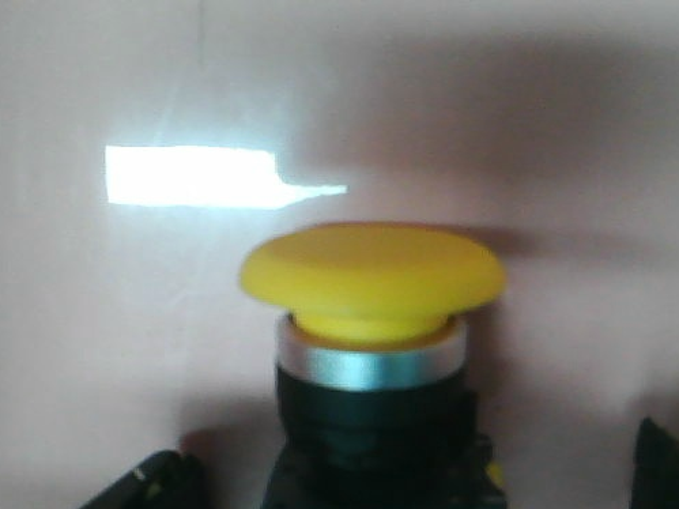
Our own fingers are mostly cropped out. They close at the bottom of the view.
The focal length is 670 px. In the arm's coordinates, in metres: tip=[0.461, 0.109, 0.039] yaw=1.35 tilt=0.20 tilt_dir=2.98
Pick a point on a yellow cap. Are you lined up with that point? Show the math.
Yellow cap: pixel (363, 285)
Spot straight below the gripper: (417, 494)
Gap right in the image ≈ -0.006 m
Gap up in the image ≈ 0.040 m
Image right, in the arm's axes = (cos(yaw), sin(yaw)) = (cos(1.35), sin(1.35)) = (0.219, 0.976)
Image up, in the arm's axes = (-sin(yaw), cos(yaw)) = (-0.976, 0.219)
Move = gap right × image right + gap up × image up = -0.006 × (0.219, 0.976) + 0.040 × (-0.976, 0.219) = (-0.040, 0.003) m
New position = tip + move = (0.461, 0.109) + (-0.040, 0.003) = (0.421, 0.112) m
Distance to move = √((-0.040)² + 0.003²) = 0.040 m
Lined up (within 0.02 m)? 0.040 ≥ 0.02, so no
